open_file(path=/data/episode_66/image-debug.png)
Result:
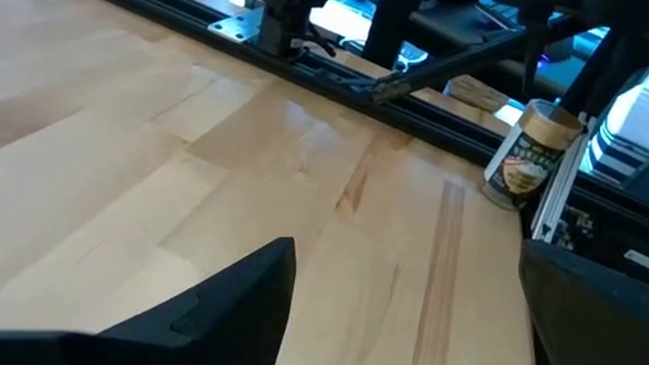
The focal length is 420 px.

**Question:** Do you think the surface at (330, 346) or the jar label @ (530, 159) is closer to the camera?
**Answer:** surface at (330, 346)

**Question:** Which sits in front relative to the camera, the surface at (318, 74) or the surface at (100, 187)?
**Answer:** surface at (100, 187)

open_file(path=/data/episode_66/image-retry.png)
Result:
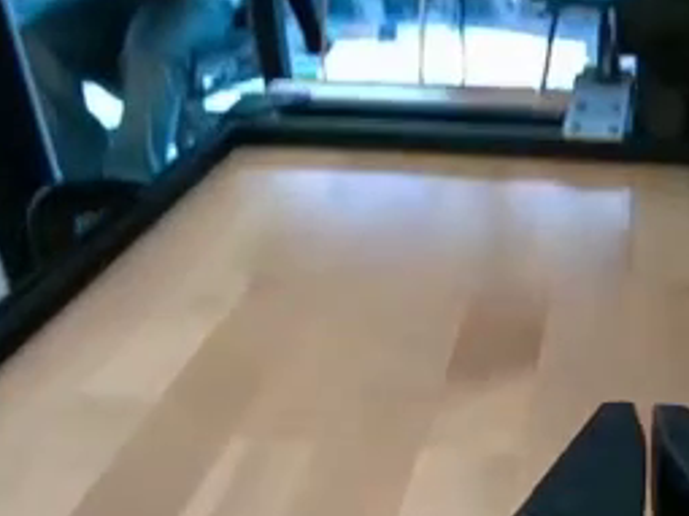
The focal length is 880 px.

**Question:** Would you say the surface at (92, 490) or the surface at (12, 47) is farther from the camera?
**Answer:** surface at (12, 47)

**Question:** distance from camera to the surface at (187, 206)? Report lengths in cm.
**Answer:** 68.8

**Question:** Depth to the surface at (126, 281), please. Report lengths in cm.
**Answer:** 59.7

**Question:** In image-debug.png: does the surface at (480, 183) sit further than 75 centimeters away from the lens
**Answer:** no

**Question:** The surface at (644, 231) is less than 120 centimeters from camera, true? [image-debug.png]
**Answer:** yes

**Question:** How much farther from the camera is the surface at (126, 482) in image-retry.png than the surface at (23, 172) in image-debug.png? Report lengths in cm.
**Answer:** 12.4

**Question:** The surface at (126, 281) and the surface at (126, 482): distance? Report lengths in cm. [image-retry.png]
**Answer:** 19.3

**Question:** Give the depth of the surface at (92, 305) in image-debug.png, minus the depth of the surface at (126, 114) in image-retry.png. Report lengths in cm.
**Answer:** -230.7

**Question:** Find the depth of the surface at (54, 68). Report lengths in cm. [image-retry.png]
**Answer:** 255.5

